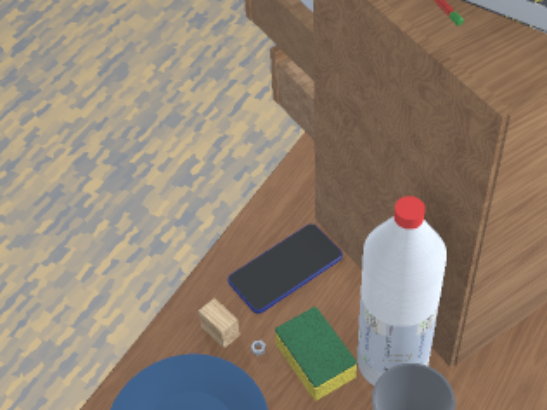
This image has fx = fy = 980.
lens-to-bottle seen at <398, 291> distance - 102 cm
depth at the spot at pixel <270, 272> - 130 cm
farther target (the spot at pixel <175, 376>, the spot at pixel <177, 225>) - the spot at pixel <177, 225>
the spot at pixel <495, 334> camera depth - 123 cm
